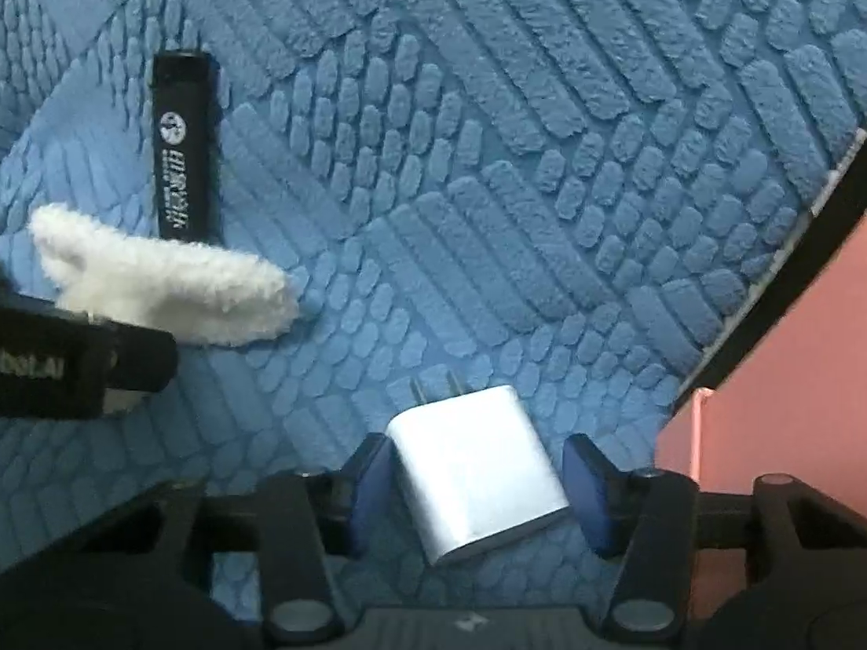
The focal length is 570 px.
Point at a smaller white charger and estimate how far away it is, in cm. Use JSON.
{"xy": [480, 483], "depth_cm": 15.5}
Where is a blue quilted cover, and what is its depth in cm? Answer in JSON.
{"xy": [541, 82], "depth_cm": 14.7}
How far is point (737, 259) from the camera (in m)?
0.16
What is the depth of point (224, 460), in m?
0.17
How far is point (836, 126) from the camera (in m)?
0.12
